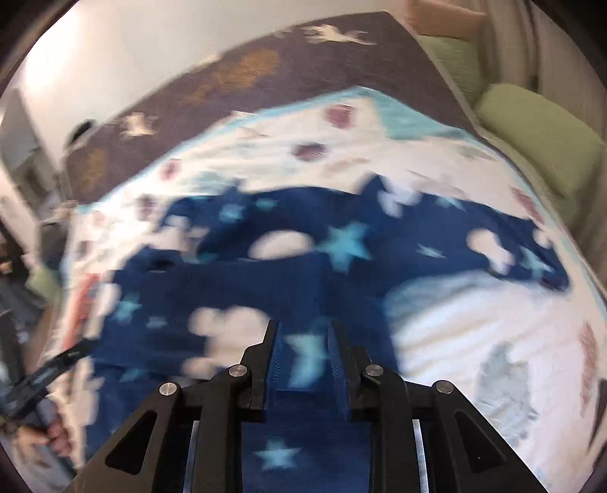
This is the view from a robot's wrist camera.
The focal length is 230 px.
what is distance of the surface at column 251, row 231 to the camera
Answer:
27.4 centimetres.
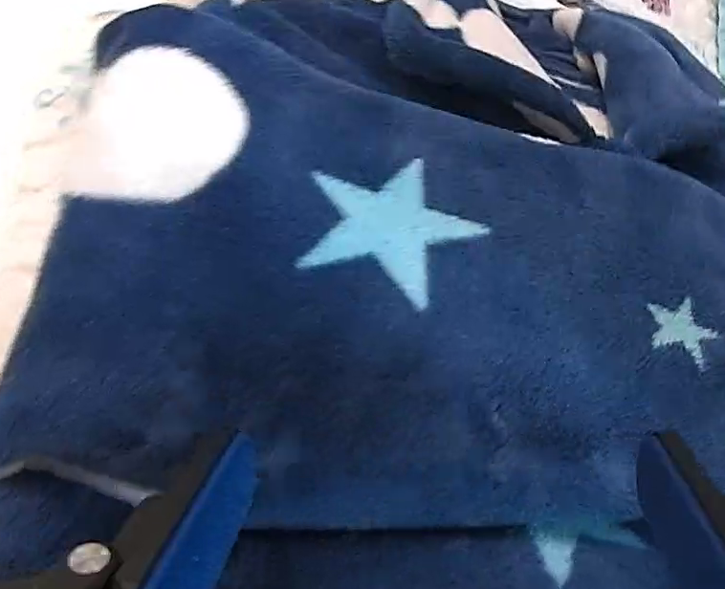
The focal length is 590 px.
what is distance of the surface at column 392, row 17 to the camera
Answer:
21.6 centimetres.
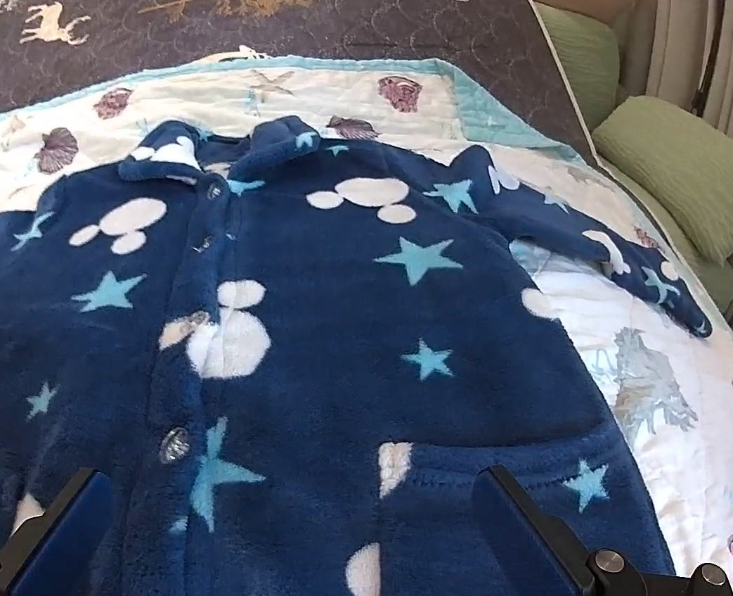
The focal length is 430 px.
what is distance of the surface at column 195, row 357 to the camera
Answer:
19.4 centimetres.
